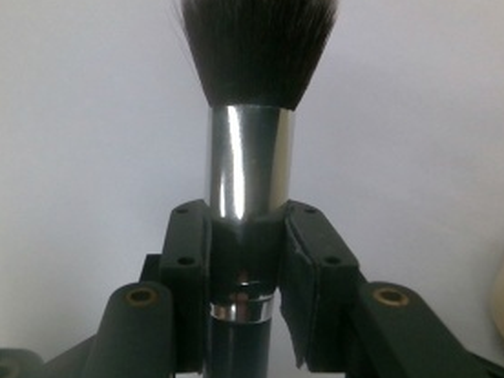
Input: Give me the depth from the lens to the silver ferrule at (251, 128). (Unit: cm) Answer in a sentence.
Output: The silver ferrule at (251, 128) has a depth from the camera of 7.7 centimeters.
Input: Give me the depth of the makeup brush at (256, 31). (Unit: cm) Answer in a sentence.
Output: The makeup brush at (256, 31) has a depth from the camera of 7.1 centimeters.
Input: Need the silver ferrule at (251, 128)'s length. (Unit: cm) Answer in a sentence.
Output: In the real world, the longest dimension of the silver ferrule at (251, 128) is about 4.3 centimeters.
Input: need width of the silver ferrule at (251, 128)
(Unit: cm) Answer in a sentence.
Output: Edge to edge, the silver ferrule at (251, 128) spans 1.4 centimeters.
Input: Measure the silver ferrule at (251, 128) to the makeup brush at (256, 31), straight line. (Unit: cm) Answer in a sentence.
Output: The segment joining the silver ferrule at (251, 128) and the makeup brush at (256, 31) has a length of 1.7 centimeters.
